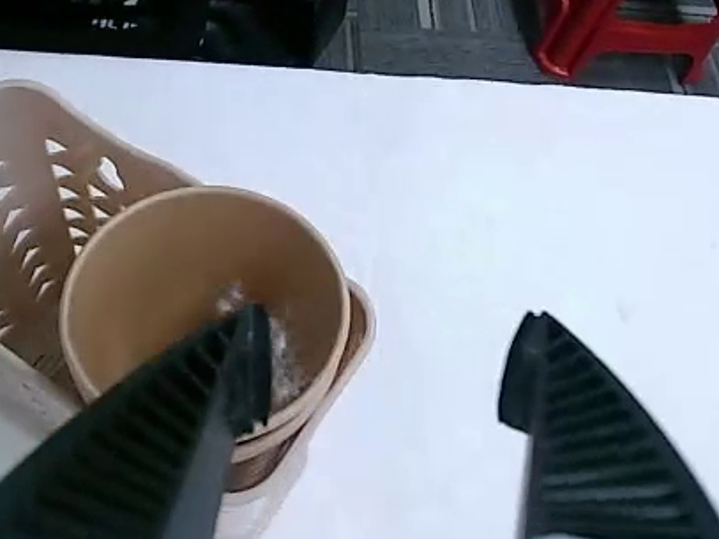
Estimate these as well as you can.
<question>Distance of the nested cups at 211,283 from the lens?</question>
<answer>25.6 cm</answer>
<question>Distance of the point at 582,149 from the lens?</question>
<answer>46.7 cm</answer>
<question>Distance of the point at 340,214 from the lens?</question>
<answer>42.7 cm</answer>
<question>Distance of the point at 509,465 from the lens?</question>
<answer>38.4 cm</answer>
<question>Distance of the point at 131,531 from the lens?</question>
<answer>8.9 cm</answer>
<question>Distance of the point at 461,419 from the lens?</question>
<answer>39.1 cm</answer>
